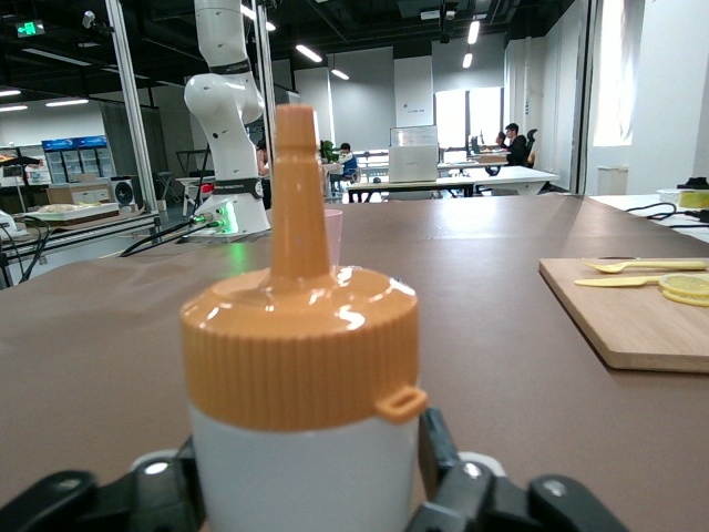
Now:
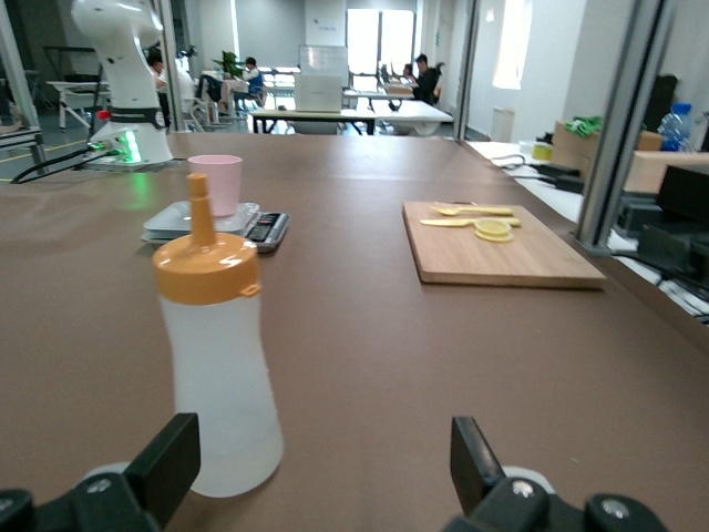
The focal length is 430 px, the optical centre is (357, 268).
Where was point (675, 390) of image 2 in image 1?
out of view
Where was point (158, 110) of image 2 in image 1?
[258, 181]
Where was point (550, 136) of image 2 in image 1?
[700, 181]
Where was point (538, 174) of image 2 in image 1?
[700, 222]
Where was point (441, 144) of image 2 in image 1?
[558, 200]
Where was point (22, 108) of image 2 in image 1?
[146, 195]
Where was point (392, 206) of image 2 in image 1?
[524, 266]
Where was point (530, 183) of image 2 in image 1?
[696, 232]
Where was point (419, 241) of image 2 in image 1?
[584, 307]
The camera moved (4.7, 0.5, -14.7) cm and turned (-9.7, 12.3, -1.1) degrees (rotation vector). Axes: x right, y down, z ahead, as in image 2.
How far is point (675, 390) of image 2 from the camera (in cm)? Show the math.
Same point in image 1: out of view, so can't triangulate
Depth by eye ≈ 37.7 cm
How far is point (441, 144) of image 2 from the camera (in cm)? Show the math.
Same point in image 1: (558, 200)
Lens distortion: small
With the camera's turn undone = (558, 200) rotated by (9.7, -12.3, 1.1) degrees = (462, 133)
Parallax in x = 462 − 441 = 21 px
Pixels from centre = 462 − 357 = 105 px
Depth = (focal length × move right − pixels from centre × move ahead) ÷ parallax = (430 × 4.7 − 105 × (-14.7)) ÷ 21 = (2021 − (-1543.5)) ÷ 21 = 3564.5 ÷ 21 = 169.7 cm
